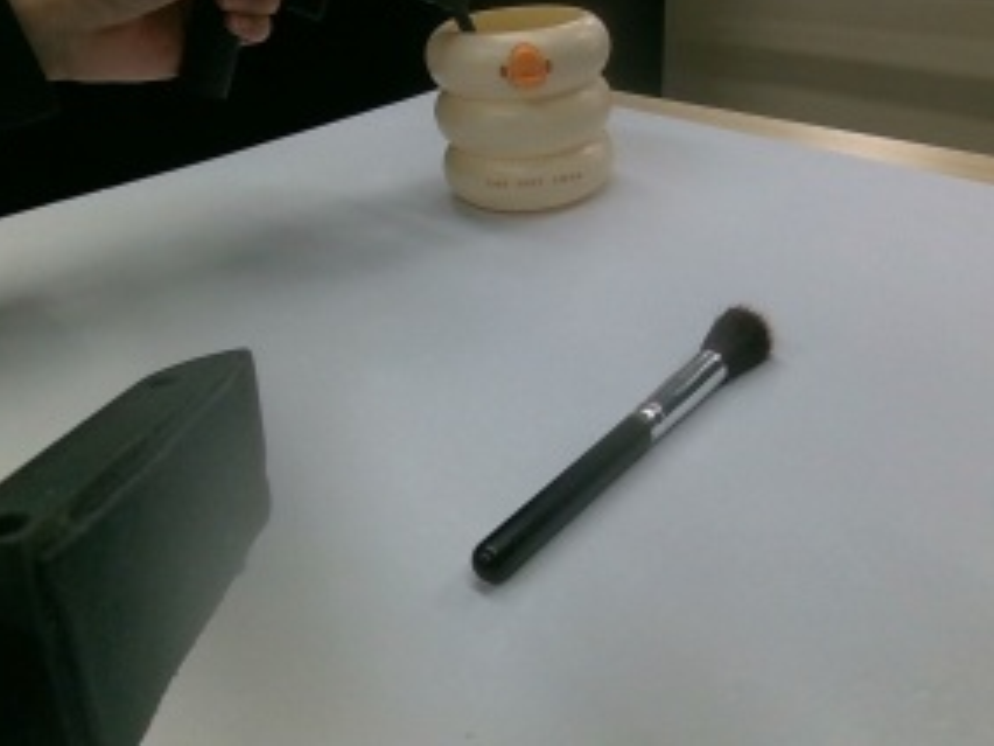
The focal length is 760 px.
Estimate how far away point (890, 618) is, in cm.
19.2
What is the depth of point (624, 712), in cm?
17.7
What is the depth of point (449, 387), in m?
0.30
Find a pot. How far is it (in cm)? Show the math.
Pixel: (523, 99)
Edges: (435, 108), (610, 108)
Size in pixels = 610 - 435 = 175 px
Actual size ≈ 9.7 cm
Depth = focal length * actual size / size in pixels = 760 * 9.7 / 175 = 42.1 cm
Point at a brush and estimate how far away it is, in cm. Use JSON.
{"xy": [617, 446], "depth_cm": 24.3}
